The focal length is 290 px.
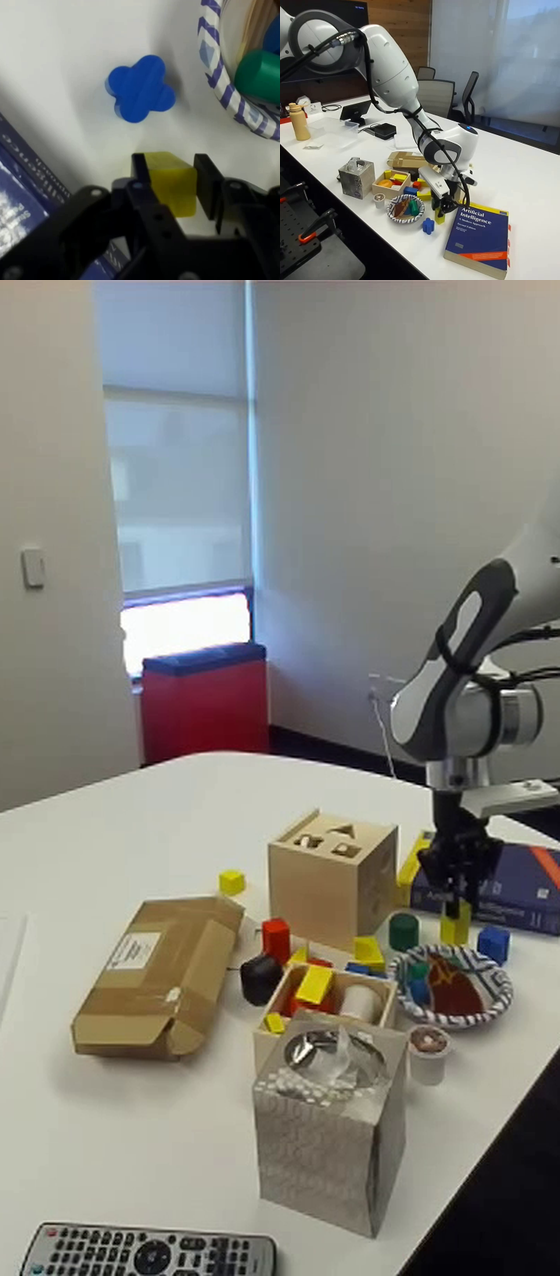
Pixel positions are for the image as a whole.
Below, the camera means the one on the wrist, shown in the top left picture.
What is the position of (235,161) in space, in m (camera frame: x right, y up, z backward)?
(0.078, -0.017, -0.241)

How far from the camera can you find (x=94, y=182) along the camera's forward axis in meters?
0.22

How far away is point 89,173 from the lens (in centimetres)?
22.2

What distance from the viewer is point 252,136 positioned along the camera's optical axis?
241 mm

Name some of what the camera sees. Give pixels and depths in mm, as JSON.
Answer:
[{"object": "blue flower-shaped block", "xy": [140, 89], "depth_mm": 180}, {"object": "patterned bowl", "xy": [227, 95], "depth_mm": 193}, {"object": "yellow cube", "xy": [173, 190], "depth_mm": 164}]

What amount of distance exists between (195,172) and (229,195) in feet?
0.14

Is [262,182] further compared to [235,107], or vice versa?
[262,182]

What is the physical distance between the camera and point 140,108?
184 millimetres

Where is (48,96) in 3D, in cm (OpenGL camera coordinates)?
(-6.8, 3.3, -20.8)

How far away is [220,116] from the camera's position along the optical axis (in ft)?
0.77

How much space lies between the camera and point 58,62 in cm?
20.6

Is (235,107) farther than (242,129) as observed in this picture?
No

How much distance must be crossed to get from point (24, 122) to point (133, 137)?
83mm

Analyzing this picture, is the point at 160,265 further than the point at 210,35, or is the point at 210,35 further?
the point at 210,35

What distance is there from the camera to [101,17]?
20.7 cm

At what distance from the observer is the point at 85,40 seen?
20.7cm

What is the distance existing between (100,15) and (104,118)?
0.07m

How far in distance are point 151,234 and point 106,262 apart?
4.41 inches
